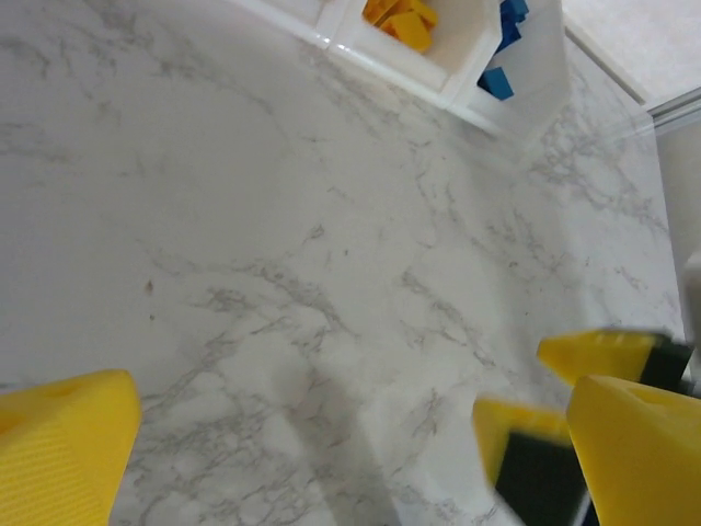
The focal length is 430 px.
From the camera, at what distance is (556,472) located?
0.549 ft

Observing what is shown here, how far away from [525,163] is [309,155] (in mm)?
285

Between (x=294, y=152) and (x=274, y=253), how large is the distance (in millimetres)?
77

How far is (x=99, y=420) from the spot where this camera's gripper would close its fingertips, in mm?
51

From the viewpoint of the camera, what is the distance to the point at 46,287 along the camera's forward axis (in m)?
0.21

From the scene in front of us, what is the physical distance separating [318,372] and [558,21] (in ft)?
1.37

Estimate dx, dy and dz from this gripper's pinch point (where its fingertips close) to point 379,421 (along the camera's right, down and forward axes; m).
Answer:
(0.020, 0.082, 0.204)

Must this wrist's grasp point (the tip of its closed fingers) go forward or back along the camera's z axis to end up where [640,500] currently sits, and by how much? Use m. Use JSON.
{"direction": "back", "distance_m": 0.022}

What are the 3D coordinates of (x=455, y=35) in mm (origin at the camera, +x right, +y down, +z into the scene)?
(90, -192, 363)

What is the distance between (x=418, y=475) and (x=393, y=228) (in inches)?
7.30

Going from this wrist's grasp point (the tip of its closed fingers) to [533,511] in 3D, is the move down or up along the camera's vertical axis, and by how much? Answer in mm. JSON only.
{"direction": "down", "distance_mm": 75}

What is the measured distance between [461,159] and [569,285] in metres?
0.20

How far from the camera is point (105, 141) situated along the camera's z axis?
0.774ft

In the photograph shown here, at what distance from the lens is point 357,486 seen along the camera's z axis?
0.915 feet

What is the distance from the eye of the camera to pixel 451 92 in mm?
363

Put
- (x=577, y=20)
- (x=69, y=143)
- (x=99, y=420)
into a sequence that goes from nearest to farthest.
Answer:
(x=99, y=420) → (x=69, y=143) → (x=577, y=20)

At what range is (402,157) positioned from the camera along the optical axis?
1.211 feet

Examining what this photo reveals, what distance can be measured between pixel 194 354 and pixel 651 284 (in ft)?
2.10

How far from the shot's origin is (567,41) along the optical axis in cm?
62.6

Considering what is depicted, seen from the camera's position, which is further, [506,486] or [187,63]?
[187,63]

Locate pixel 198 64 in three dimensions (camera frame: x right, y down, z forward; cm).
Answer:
(-9.8, -12.9, 27.8)

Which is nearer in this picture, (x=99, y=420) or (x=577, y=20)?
(x=99, y=420)

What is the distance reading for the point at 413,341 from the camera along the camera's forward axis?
33.2 centimetres

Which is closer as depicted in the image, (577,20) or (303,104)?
(303,104)

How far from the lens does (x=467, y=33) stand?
353 mm

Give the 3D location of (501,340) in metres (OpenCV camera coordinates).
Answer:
(0.140, 0.073, 0.393)

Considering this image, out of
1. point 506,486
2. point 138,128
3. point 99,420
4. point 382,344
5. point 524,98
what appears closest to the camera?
point 99,420
